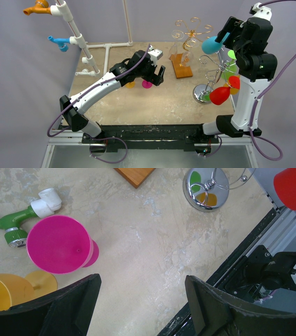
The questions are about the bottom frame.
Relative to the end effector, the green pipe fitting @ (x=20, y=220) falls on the left.
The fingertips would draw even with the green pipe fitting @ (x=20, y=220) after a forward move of 19 centimetres.
